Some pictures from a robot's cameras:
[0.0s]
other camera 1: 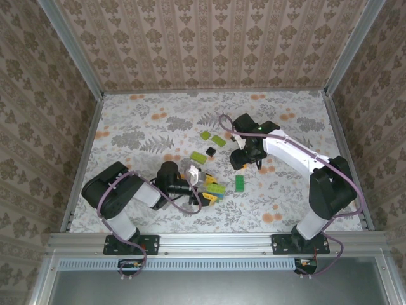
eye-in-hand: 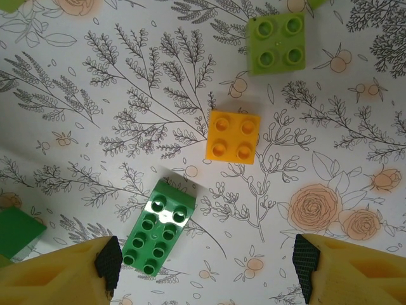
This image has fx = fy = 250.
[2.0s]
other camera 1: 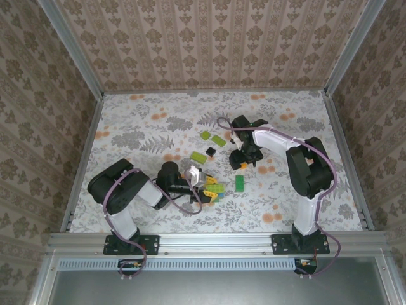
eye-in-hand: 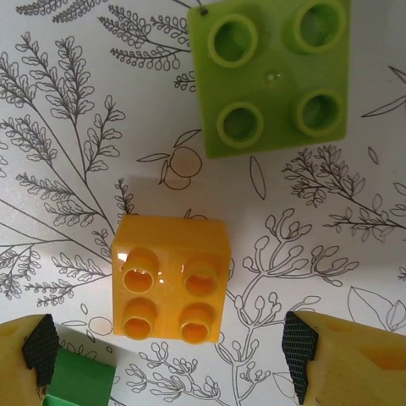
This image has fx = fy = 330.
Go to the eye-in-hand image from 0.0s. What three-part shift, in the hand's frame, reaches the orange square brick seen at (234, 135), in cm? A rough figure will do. 2 right, 2 up, 8 forward
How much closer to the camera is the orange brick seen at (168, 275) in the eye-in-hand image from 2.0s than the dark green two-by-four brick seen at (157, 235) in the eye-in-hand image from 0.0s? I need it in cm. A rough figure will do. 9
